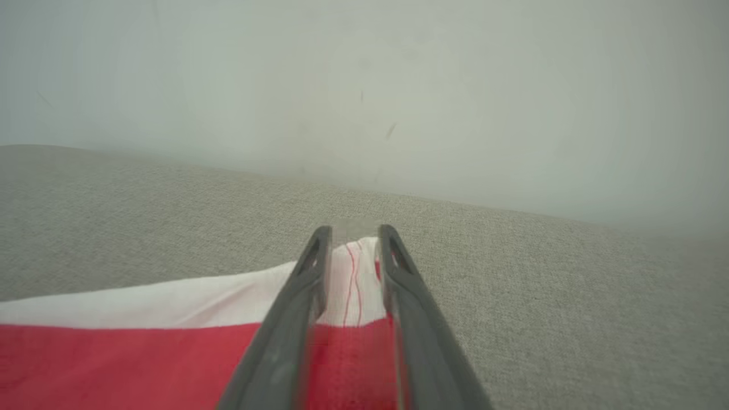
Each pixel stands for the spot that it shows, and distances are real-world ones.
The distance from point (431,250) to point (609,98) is 258 mm.
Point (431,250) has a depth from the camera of 146 mm.
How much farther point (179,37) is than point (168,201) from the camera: 144 mm.
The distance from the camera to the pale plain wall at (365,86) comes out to 307 mm.
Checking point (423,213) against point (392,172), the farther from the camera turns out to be point (392,172).
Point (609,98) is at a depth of 252 mm.
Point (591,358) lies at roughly 102 mm from the camera.
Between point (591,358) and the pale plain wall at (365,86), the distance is 303 mm.
